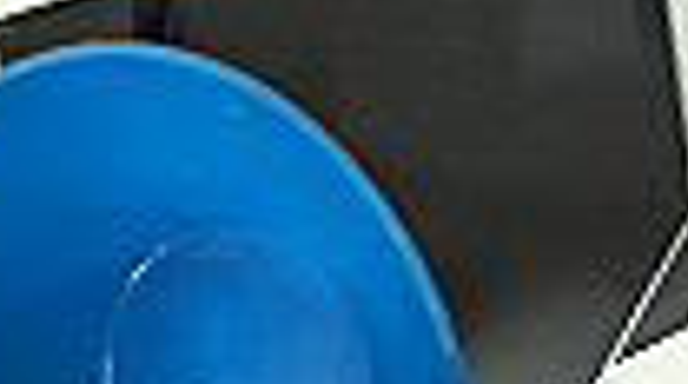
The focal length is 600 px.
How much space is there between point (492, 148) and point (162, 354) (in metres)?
0.283

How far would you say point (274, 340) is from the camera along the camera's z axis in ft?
0.561

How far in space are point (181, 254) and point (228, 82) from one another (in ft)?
0.249

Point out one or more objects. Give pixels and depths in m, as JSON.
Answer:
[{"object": "blue bowl", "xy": [142, 301], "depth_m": 0.187}]

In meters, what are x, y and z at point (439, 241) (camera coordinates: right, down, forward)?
(0.065, 0.034, 0.406)

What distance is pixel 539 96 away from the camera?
0.401 m

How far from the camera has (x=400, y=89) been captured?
43.1cm

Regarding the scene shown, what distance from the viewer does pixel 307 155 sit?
0.434ft

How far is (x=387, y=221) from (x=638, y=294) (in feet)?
0.993

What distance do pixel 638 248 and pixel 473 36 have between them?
179mm

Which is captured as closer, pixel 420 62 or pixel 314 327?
pixel 314 327

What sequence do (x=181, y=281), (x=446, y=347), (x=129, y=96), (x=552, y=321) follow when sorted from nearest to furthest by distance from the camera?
1. (x=446, y=347)
2. (x=129, y=96)
3. (x=181, y=281)
4. (x=552, y=321)

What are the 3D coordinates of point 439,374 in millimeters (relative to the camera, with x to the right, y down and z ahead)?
(17, 33, 108)

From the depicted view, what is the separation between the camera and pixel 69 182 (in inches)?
6.50

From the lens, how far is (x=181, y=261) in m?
0.186

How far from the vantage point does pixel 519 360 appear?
376mm

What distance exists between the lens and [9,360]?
173mm
